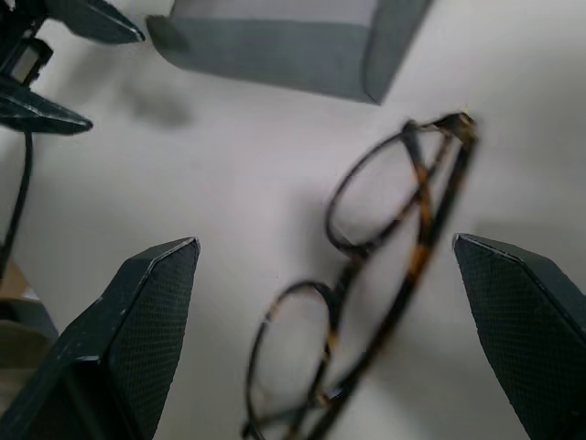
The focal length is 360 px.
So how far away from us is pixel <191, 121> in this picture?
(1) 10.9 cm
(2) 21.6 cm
2
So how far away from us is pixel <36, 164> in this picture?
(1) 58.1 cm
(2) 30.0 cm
2
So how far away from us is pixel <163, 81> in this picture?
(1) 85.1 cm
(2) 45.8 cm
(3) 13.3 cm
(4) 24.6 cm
4
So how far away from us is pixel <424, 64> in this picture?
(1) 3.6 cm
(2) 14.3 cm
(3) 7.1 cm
2
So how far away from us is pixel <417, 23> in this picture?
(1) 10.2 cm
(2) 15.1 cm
2
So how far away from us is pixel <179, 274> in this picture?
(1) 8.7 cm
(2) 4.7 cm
1
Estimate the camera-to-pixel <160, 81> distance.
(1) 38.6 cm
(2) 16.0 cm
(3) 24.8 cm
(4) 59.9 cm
3
